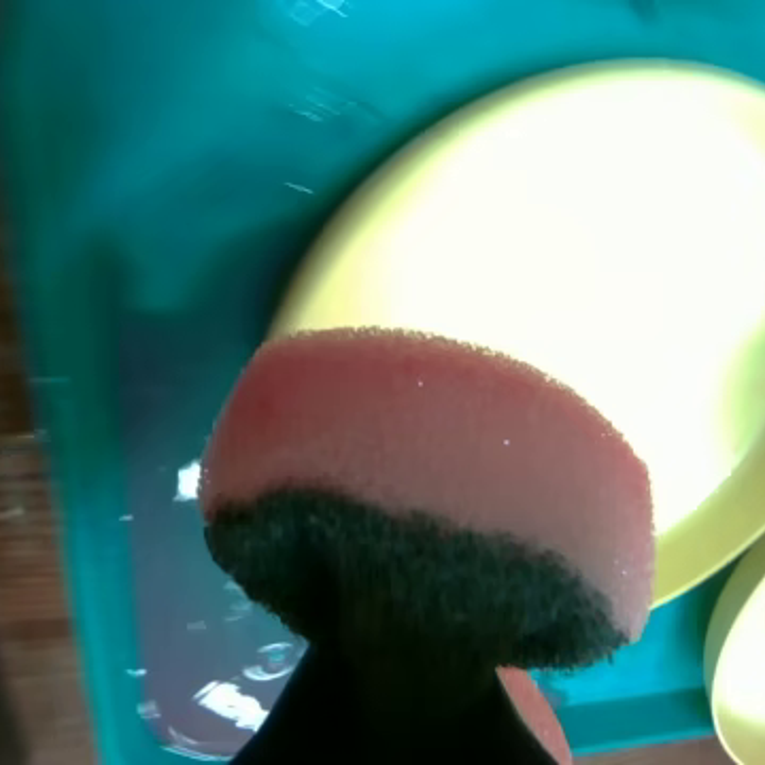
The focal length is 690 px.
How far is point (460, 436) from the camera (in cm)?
6.8
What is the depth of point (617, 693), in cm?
29.8
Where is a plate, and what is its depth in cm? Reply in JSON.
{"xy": [615, 230], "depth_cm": 18.5}
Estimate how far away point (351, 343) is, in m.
0.07
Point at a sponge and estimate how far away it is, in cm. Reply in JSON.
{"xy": [426, 496], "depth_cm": 6.6}
